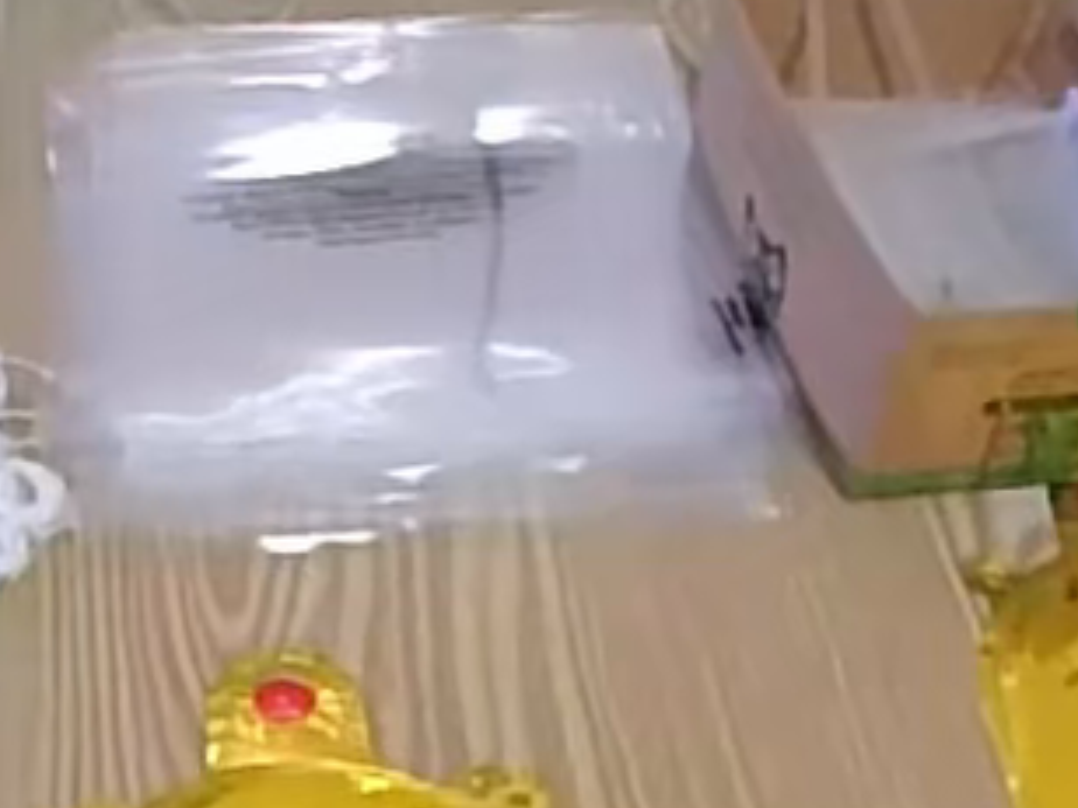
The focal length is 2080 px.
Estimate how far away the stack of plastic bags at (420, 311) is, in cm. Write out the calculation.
Edge pixels: (57, 386), (779, 386)
Actual span ≈ 23.6 cm
Apparent span = 779 - 57 = 722 px
Distance from the camera = focal length * actual span / apparent span = 2080 * 23.6 / 722 = 68.0 cm
